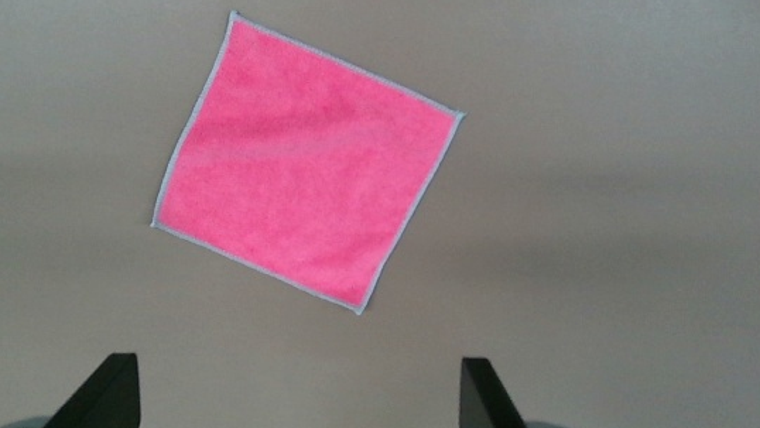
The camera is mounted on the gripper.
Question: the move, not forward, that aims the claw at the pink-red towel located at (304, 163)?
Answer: 0.9 in to the left, 0.8 in up

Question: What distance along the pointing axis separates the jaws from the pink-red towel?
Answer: About 15.2 in

